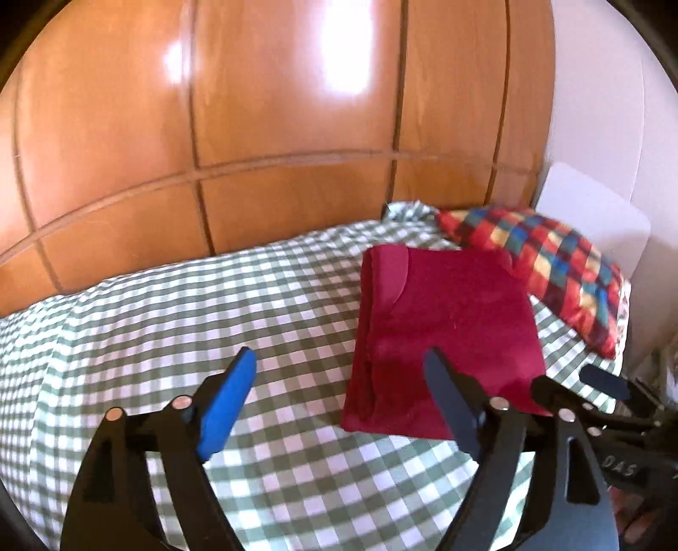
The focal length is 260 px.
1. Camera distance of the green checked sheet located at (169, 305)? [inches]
About 11.6in from the camera.
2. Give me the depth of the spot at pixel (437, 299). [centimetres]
The spot at pixel (437, 299) sits about 24.9cm away.
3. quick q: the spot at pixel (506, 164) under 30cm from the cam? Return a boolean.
false
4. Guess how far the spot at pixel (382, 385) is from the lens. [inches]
About 6.8in from the camera.
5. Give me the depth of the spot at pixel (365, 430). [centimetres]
I'd estimate 18.1cm.
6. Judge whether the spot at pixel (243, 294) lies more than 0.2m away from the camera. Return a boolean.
true
